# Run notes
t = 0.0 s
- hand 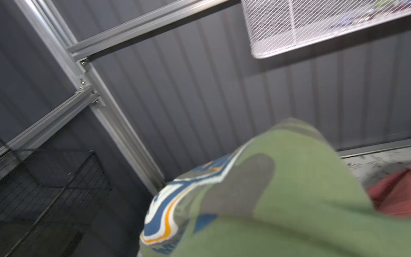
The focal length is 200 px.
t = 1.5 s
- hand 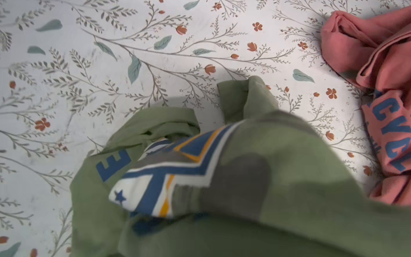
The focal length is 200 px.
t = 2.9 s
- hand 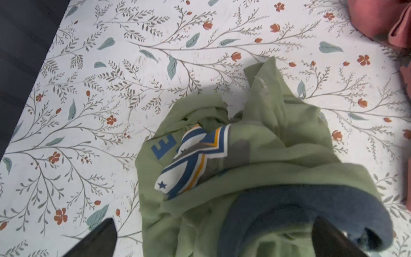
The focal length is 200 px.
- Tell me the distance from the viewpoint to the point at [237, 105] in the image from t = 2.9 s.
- About 26.1 cm
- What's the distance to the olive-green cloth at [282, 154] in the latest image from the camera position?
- About 12.0 cm
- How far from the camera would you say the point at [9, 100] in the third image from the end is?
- About 36.9 cm
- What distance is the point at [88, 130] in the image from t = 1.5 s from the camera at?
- About 22.2 cm
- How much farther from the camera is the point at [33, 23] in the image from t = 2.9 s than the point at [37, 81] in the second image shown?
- 12.0 cm
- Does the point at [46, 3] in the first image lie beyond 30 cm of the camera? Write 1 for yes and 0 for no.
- 1
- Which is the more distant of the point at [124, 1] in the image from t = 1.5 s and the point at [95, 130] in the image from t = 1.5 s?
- The point at [124, 1] in the image from t = 1.5 s
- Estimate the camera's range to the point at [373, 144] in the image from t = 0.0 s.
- About 54.1 cm
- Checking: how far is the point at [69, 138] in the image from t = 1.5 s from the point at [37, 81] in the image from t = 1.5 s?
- About 8.2 cm
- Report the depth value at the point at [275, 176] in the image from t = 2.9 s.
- About 11.0 cm
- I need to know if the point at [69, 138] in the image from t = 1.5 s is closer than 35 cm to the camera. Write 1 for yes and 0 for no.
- 1
